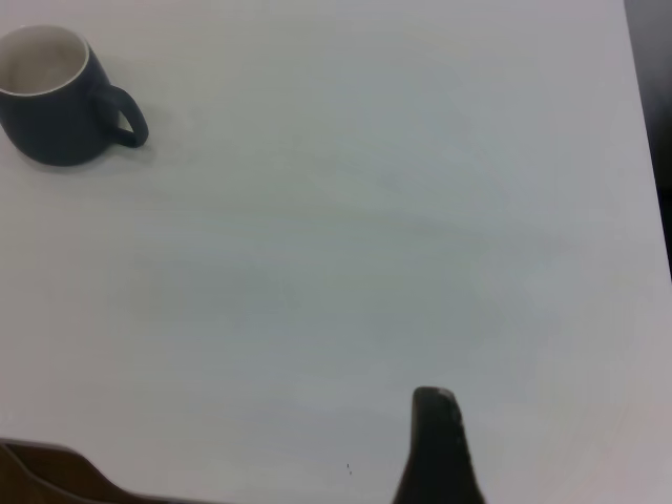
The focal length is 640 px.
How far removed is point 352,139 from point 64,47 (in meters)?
0.250

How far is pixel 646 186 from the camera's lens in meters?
0.571

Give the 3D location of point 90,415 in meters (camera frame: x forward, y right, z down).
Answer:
(0.455, -0.169, 0.112)

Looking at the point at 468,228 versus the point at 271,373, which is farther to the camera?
the point at 468,228

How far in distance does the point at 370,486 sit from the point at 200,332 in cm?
16.8

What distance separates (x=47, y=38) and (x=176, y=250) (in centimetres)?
19.7

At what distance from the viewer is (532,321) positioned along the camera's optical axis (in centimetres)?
50.3

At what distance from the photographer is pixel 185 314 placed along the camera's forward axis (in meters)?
0.495

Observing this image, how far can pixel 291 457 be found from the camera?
1.463ft

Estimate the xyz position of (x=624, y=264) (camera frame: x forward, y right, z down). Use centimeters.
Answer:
(53.1, 24.2, 0.5)

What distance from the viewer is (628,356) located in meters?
0.492

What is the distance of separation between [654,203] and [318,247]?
11.69 inches

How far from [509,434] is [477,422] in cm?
2.4

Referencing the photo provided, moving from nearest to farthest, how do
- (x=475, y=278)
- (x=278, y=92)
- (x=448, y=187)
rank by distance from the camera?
(x=475, y=278) < (x=448, y=187) < (x=278, y=92)

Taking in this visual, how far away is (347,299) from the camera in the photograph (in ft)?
1.660

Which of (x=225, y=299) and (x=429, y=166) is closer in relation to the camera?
(x=225, y=299)

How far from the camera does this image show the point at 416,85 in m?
0.620

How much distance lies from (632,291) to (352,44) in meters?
0.350

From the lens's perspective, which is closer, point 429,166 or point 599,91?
point 429,166

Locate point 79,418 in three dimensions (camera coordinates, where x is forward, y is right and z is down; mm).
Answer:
(454, -177, 114)

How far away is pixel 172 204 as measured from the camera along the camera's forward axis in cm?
54.4

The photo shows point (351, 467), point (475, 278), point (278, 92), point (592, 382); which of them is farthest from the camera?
point (278, 92)

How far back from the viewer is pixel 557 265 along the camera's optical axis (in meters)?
0.528
